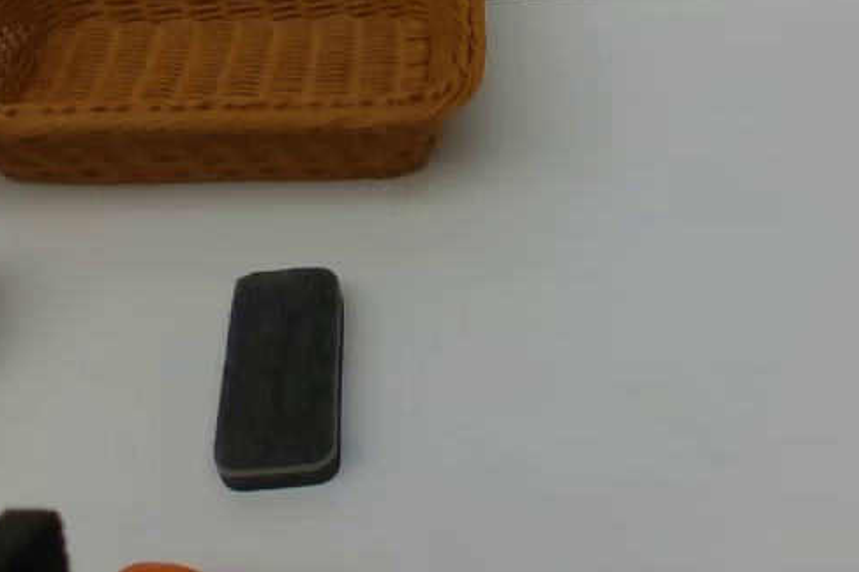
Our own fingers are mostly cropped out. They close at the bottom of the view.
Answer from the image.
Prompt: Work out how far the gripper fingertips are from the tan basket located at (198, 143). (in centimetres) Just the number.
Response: 42.7

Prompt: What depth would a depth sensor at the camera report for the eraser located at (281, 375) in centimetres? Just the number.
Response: 45.1

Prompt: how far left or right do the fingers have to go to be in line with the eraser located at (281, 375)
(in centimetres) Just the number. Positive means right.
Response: -6.3

